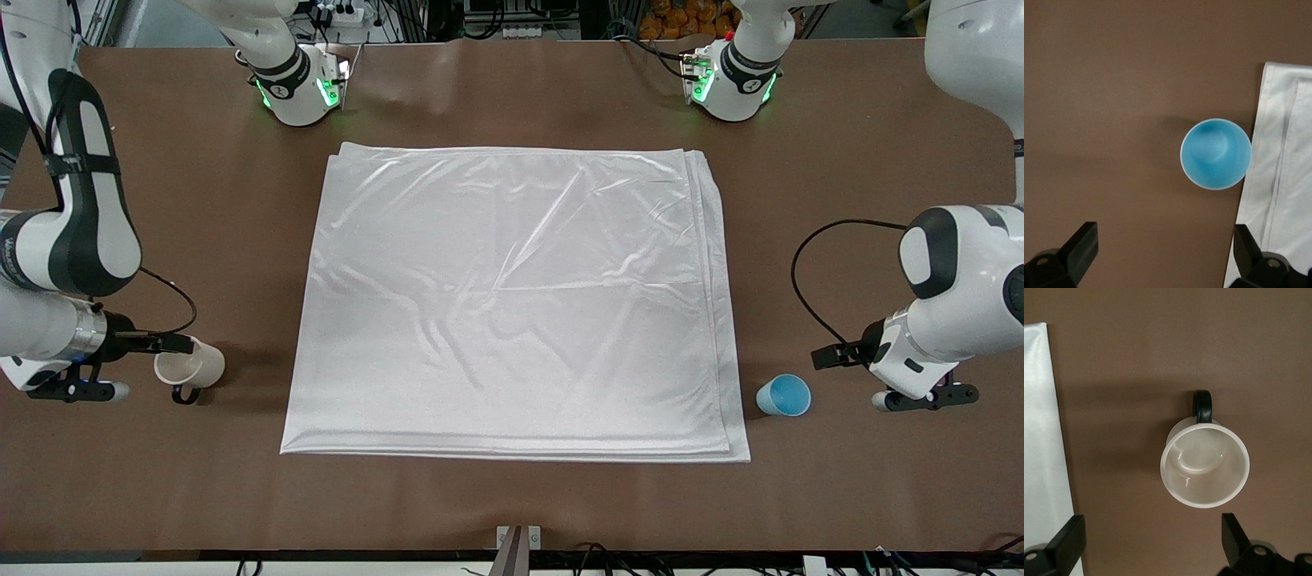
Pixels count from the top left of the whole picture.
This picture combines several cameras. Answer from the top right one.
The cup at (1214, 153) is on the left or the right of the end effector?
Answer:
right
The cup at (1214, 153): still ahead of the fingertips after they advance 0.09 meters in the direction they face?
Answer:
yes
